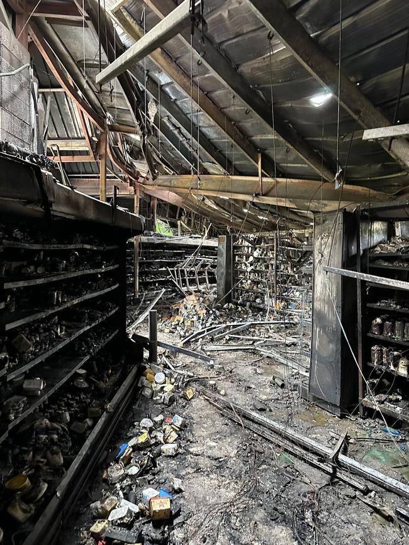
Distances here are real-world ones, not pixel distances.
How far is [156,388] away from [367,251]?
10.3ft

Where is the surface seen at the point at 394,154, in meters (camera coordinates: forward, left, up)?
(2.29, -1.51, 0.93)

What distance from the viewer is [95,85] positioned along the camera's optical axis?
365cm

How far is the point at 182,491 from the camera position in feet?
7.70

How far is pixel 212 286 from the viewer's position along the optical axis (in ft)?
35.0

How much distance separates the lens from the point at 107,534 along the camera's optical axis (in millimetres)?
1917

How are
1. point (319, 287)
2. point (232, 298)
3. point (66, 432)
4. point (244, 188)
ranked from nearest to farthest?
point (66, 432) < point (319, 287) < point (244, 188) < point (232, 298)

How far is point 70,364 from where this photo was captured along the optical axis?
2.66m

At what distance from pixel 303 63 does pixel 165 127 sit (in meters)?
2.64

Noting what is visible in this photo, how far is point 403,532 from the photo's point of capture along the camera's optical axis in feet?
6.74

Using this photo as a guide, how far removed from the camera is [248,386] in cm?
419

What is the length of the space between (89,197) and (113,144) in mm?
3850

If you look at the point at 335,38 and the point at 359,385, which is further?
the point at 359,385

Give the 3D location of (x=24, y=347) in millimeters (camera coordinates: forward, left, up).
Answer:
(2053, 1281, -532)

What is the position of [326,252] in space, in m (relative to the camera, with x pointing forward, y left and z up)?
(3.48, -1.47, 0.24)

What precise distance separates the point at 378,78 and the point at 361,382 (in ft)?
9.89

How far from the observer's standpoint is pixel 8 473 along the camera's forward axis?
6.13ft

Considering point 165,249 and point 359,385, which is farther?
point 165,249

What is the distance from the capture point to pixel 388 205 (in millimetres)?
3012

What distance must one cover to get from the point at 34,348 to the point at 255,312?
6937 millimetres

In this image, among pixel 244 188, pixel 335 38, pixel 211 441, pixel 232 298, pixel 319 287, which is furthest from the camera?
pixel 232 298

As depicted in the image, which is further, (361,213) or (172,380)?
(172,380)

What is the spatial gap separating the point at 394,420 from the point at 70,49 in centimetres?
555
